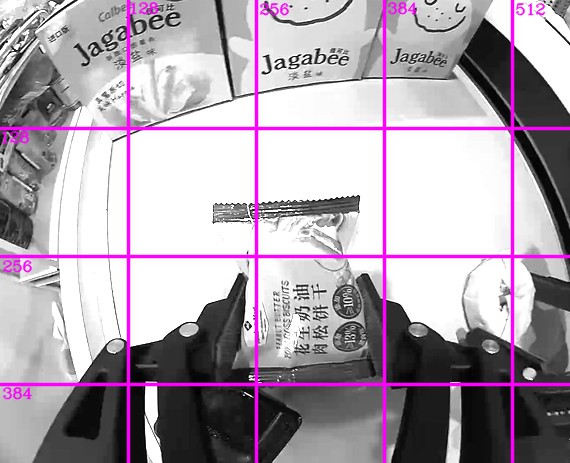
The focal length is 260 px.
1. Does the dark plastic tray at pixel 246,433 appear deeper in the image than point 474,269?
no
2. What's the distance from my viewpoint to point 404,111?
16.8 centimetres
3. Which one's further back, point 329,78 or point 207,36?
point 329,78
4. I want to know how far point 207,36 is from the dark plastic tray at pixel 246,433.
20.6 centimetres
